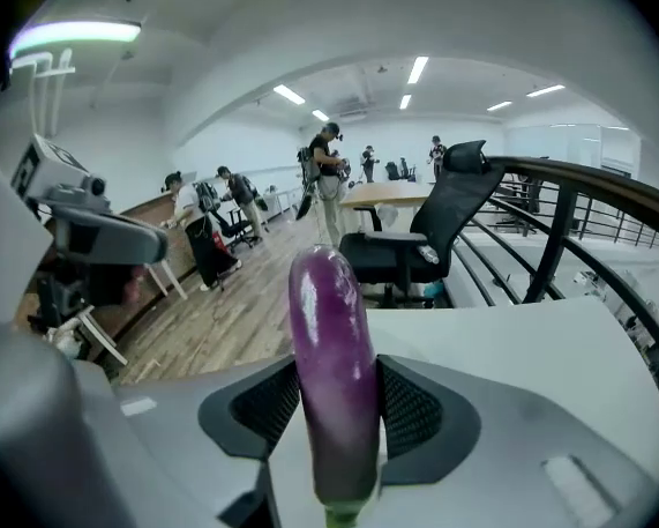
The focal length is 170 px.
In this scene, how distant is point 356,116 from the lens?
16.195 ft

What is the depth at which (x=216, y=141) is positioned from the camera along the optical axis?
9.239 feet

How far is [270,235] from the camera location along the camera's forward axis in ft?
12.307

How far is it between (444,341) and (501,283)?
85.7cm

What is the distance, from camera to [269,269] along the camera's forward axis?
2310 mm

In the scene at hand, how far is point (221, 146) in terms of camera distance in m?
2.935

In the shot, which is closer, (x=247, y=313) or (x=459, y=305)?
(x=459, y=305)

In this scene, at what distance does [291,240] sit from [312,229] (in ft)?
1.878

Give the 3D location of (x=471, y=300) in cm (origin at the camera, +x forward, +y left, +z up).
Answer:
(100.0, -100.8, -25.6)

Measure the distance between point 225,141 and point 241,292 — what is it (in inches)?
131.30

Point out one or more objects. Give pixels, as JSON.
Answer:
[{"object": "eggplant", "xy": [336, 359]}]

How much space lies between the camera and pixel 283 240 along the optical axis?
3236 millimetres

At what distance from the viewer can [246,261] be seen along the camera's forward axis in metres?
2.685

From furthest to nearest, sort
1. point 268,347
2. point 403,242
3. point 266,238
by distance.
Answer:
point 266,238
point 268,347
point 403,242

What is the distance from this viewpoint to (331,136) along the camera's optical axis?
188.8cm

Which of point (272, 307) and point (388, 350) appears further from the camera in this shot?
point (272, 307)

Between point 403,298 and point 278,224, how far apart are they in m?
4.020

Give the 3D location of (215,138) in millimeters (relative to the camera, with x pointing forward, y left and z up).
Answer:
(2770, 2312, 2526)
